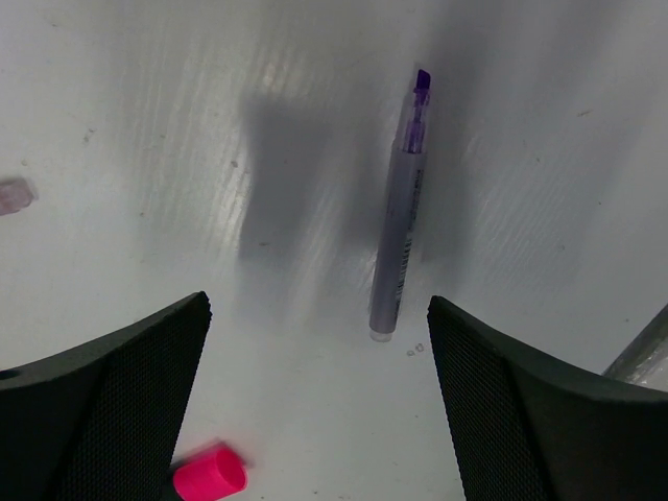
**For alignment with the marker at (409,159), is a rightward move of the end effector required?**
Yes

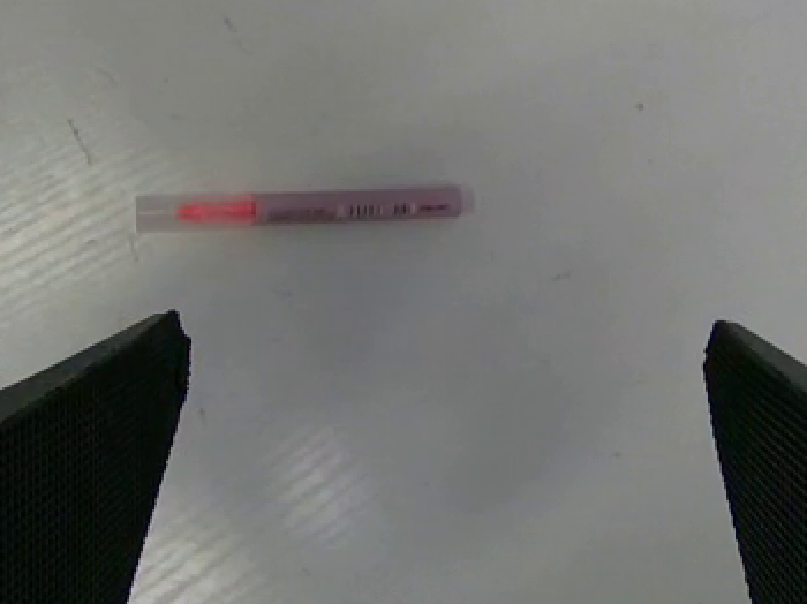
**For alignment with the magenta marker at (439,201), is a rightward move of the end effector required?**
No

